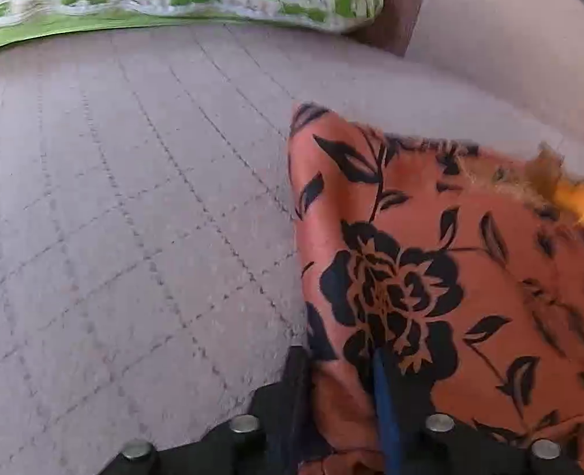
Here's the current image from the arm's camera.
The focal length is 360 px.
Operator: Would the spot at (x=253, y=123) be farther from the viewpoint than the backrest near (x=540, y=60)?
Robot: No
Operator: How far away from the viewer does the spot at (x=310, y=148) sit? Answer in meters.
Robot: 0.147 meters
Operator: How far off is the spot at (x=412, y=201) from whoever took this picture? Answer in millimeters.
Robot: 156 millimeters
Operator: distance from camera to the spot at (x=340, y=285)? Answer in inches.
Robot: 4.3 inches
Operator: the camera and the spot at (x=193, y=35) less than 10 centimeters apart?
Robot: No
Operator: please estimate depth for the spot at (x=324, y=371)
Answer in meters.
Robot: 0.097 meters
